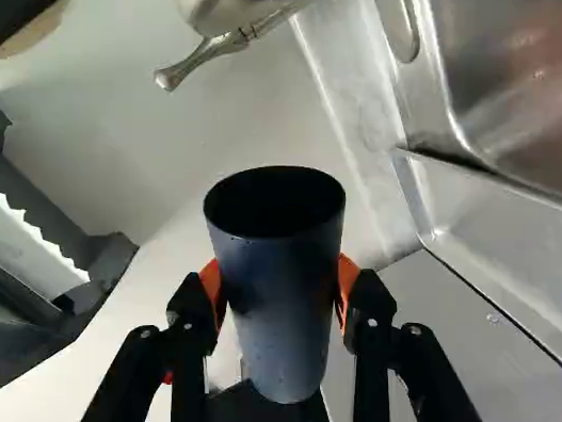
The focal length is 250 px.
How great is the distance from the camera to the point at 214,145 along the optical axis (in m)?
0.435

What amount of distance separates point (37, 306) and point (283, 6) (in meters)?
0.419

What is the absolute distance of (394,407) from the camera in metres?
0.335

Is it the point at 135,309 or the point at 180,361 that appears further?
the point at 135,309

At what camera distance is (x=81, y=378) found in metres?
0.611

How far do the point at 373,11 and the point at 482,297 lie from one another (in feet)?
1.486

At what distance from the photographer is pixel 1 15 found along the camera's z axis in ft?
0.983

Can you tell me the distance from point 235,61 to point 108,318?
579 millimetres

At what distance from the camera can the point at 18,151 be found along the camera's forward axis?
0.394m

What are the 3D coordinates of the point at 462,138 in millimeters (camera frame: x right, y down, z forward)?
(222, -89, 314)

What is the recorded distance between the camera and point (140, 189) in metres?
0.446

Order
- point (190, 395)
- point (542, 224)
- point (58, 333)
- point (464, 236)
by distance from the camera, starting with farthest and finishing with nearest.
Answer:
point (464, 236), point (58, 333), point (542, 224), point (190, 395)

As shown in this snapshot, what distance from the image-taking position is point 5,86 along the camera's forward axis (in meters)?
0.356

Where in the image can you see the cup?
[281,302]

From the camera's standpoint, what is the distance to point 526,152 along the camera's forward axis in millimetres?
266

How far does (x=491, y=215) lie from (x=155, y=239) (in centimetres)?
54.1

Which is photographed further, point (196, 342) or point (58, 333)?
point (58, 333)

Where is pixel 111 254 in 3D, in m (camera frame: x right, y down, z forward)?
(-0.285, 0.073, 0.423)
